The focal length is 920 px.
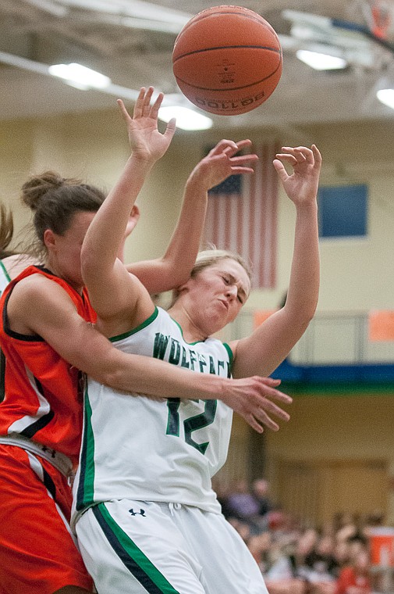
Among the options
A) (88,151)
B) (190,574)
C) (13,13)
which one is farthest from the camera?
(88,151)

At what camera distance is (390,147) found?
62.8 ft

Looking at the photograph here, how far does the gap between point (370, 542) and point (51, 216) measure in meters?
10.4

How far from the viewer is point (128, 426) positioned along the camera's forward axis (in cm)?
287

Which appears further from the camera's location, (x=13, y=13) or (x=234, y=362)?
(x=13, y=13)

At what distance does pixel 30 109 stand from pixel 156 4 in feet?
17.9

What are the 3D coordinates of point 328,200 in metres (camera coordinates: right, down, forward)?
(2.78, -2.03, 19.36)

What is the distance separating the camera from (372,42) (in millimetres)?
12508

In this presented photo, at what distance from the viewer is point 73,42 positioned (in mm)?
15594

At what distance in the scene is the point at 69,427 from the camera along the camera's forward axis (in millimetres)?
3010

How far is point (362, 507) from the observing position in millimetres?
19562

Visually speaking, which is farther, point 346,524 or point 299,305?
point 346,524

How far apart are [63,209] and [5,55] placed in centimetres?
1272

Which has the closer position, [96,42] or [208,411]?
[208,411]

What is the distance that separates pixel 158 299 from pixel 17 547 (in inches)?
59.2

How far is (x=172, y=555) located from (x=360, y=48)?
11300 mm

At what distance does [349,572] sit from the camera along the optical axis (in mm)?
10609

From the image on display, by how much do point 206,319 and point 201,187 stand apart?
0.57 m

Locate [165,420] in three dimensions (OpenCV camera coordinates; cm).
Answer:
(-10, 39, 290)

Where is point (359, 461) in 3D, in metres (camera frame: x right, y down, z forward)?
(3.47, 3.51, 19.58)

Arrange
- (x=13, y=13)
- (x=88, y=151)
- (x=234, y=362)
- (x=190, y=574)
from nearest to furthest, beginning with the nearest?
(x=190, y=574) < (x=234, y=362) < (x=13, y=13) < (x=88, y=151)

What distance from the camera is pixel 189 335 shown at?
3250 mm

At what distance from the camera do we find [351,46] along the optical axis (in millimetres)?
12742
